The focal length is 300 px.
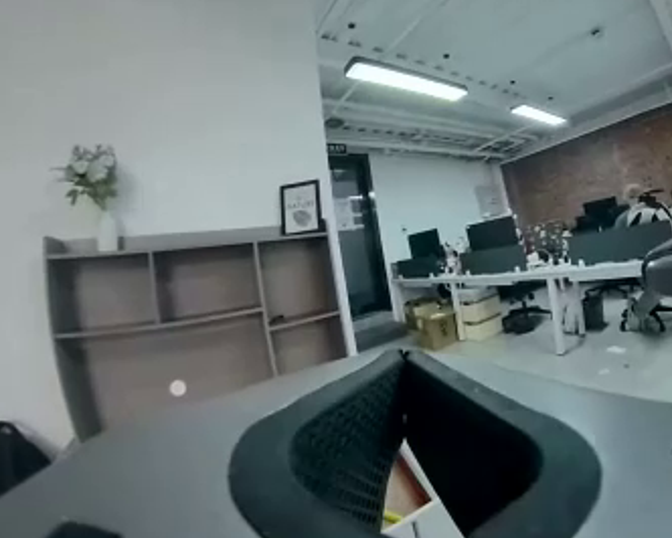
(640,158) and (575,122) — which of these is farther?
(575,122)

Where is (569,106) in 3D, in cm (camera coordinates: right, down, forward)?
(341.8, -232.6, 324.3)

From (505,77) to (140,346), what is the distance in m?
3.87

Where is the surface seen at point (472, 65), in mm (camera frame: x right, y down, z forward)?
(1348, -2064, 2457)

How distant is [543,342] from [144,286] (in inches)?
125.98

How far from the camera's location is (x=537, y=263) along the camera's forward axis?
2390 mm

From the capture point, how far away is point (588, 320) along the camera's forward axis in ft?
8.36

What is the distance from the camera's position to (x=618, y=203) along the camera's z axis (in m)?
3.34

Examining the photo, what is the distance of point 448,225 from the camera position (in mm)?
4719

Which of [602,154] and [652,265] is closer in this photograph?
[652,265]

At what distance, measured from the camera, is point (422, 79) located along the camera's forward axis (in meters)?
2.01

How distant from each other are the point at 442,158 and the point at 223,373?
4796 millimetres

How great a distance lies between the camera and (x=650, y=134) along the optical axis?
2.75 meters

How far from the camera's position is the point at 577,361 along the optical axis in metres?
2.05

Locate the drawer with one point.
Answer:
(405, 484)

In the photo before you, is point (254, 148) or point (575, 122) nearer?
point (254, 148)

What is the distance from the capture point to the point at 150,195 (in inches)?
38.62

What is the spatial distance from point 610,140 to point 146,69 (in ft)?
18.68
